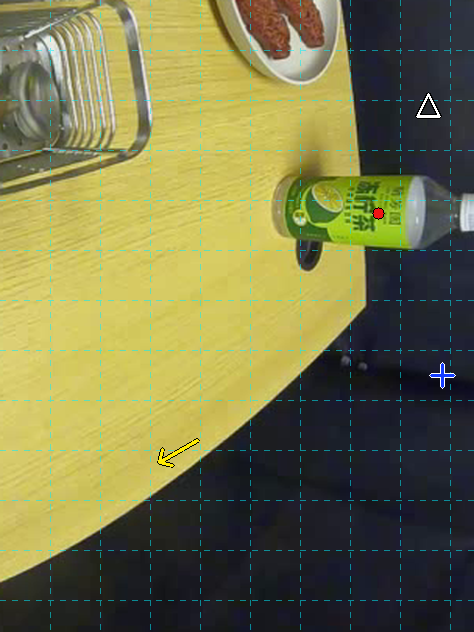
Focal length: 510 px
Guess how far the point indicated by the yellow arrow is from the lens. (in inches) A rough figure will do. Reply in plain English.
Approximately 15 inches.
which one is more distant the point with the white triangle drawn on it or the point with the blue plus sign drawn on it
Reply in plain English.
That would be the point with the blue plus sign drawn on it.
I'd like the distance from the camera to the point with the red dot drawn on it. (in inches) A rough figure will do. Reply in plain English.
Close to 16 inches.
